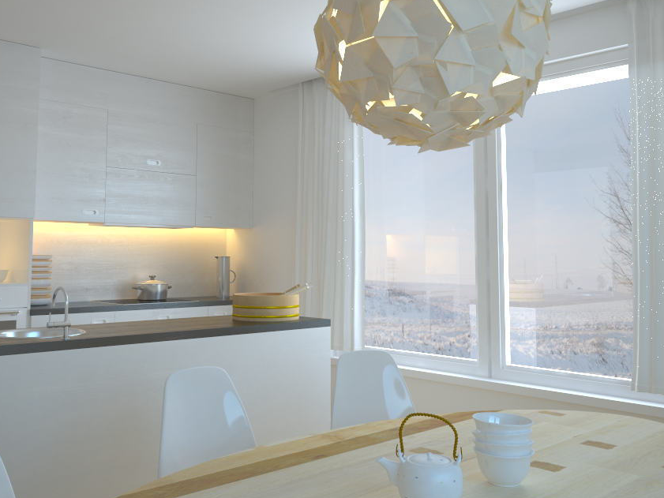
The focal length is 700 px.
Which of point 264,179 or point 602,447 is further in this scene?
point 264,179

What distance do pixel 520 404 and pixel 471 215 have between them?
1.21m

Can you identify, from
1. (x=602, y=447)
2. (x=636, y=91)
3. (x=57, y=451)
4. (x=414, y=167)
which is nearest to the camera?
(x=602, y=447)

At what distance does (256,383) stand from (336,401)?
801 mm

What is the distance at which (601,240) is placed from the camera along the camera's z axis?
402 cm

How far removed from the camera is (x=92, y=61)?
16.0 ft

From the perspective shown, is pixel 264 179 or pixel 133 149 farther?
pixel 264 179

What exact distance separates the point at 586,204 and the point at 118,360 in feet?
8.90

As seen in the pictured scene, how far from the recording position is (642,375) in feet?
12.1

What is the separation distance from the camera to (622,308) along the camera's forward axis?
3.94m

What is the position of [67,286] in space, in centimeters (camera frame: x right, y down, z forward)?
(-203, 28, 532)

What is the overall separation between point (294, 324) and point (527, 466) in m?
2.09

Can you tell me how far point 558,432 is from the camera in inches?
92.7

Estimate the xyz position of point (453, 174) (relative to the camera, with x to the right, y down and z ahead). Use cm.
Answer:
(82, -50, 473)

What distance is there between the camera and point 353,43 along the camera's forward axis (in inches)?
68.2

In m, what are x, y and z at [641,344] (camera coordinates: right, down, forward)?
(1.58, 0.48, 3.68)

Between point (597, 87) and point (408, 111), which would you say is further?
point (597, 87)

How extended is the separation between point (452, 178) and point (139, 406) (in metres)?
2.60

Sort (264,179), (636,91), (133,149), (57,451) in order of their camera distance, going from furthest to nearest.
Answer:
(264,179)
(133,149)
(636,91)
(57,451)

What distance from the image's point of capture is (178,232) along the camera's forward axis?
603cm

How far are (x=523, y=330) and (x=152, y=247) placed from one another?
3.09m

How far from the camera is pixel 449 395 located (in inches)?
183

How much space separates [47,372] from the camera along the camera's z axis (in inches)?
111
